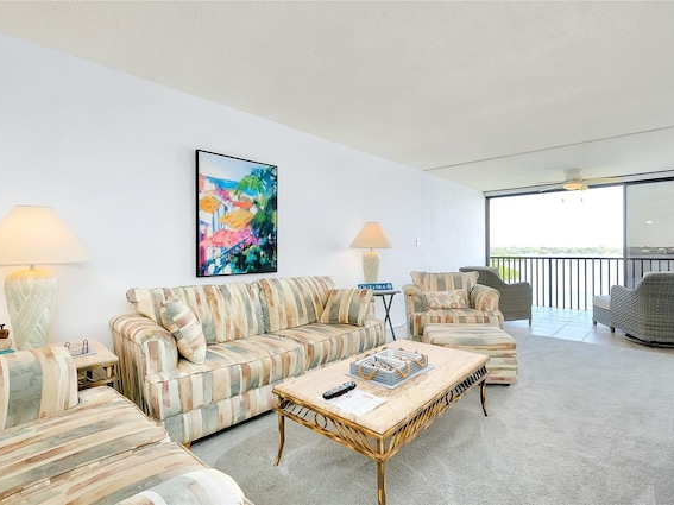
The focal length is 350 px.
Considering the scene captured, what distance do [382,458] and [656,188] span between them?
21.2ft

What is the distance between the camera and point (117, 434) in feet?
4.31

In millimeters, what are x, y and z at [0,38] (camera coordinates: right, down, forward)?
(-1901, -1210, 2030)

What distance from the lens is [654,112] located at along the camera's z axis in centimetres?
302

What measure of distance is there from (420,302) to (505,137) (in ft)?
6.59

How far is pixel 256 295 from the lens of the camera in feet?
9.69

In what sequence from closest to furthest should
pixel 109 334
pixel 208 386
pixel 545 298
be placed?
1. pixel 208 386
2. pixel 109 334
3. pixel 545 298

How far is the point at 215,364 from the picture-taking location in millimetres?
2095

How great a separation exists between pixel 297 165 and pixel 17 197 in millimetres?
2197

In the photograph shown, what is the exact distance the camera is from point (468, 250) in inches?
265

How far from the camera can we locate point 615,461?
174 cm

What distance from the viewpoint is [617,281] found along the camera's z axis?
230 inches

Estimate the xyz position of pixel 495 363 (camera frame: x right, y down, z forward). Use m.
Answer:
(1.22, 0.85, 2.69)

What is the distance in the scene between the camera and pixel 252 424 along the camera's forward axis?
223cm

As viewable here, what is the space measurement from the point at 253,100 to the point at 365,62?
3.52 feet

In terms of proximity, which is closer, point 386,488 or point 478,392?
point 386,488

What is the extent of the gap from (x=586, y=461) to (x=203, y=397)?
6.67 feet

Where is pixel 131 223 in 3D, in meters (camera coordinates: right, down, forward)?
(-1.45, -0.20, 2.52)

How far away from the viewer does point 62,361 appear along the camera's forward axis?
1579 mm

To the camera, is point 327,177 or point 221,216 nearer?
point 221,216

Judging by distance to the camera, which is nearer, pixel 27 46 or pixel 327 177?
pixel 27 46

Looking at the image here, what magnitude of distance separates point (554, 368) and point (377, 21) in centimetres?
311

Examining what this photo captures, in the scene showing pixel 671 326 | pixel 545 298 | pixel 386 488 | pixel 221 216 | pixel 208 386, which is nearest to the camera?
pixel 386 488
